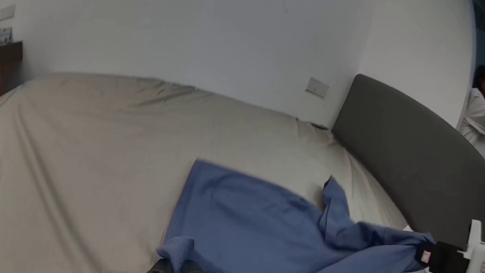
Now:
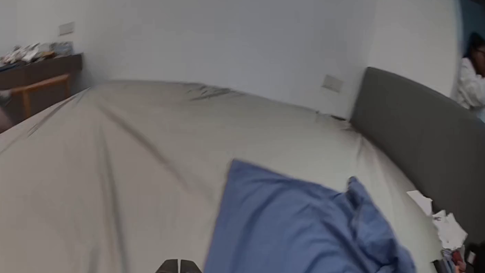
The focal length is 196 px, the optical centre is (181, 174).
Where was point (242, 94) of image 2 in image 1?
[209, 93]
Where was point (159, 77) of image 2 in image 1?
[107, 70]
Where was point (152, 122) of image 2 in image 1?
[74, 145]
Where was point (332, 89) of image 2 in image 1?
[316, 94]
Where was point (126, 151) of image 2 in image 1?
[19, 214]
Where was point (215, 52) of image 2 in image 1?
[178, 41]
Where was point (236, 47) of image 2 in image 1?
[206, 36]
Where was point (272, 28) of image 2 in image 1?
[253, 16]
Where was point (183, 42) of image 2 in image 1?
[140, 27]
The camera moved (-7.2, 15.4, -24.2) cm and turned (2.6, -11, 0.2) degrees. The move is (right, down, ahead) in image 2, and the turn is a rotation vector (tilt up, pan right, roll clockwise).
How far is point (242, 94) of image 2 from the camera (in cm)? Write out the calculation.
Match in image 1: (209, 93)
Lens distortion: too large to triangulate
Depth by eye ~ 131.8 cm
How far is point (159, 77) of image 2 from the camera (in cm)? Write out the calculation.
Match in image 1: (107, 70)
Lens distortion: too large to triangulate
Depth by eye ~ 135.6 cm
